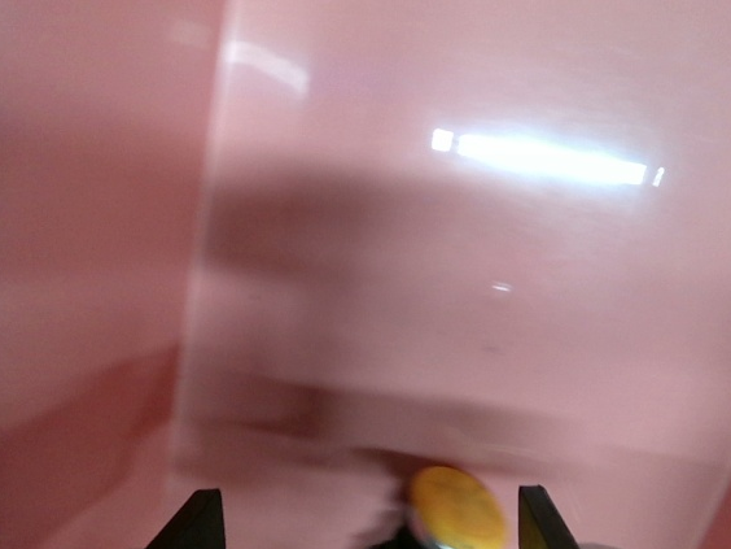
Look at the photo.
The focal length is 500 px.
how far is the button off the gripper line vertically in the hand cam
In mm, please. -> down by 14
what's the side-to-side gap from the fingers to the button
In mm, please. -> right by 30
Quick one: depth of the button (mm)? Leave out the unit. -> 181
